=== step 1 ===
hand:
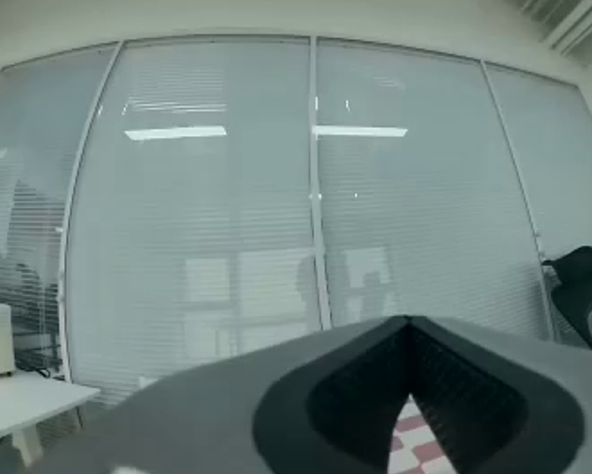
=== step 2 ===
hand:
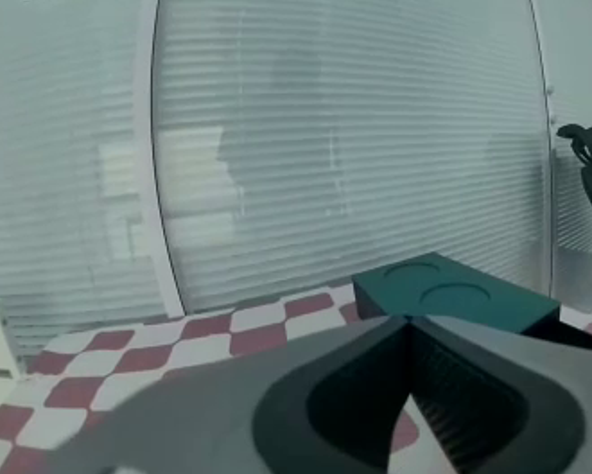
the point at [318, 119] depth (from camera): 0.477m
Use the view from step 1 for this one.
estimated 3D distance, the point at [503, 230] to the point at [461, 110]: 0.668m
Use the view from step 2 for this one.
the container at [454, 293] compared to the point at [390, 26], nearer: The container at [454, 293]
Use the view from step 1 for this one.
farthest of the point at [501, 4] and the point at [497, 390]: The point at [501, 4]
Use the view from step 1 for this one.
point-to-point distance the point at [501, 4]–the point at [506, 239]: 2.047m
